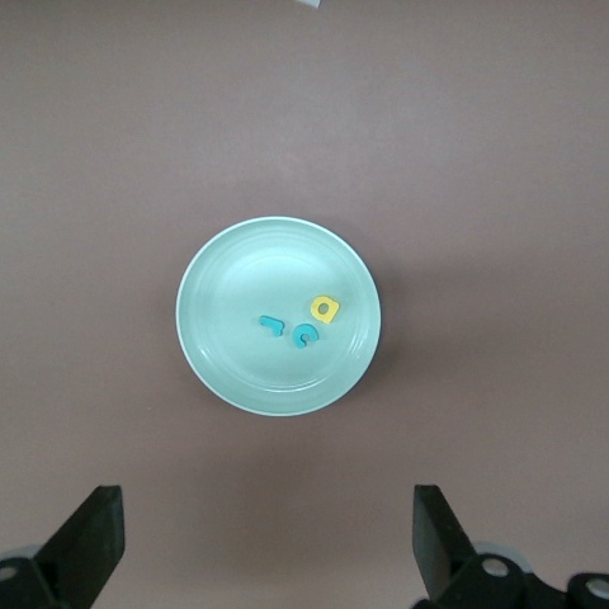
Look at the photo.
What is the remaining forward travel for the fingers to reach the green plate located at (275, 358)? 33.7 cm.
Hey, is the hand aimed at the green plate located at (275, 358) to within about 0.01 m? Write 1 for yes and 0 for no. 0
